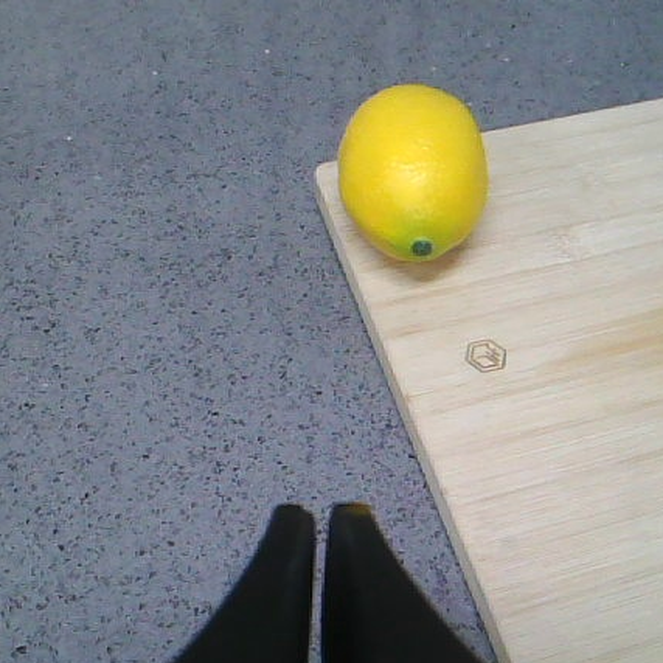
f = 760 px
Before I do anything, I need to know how wide the lemon is. roughly 6.2 centimetres
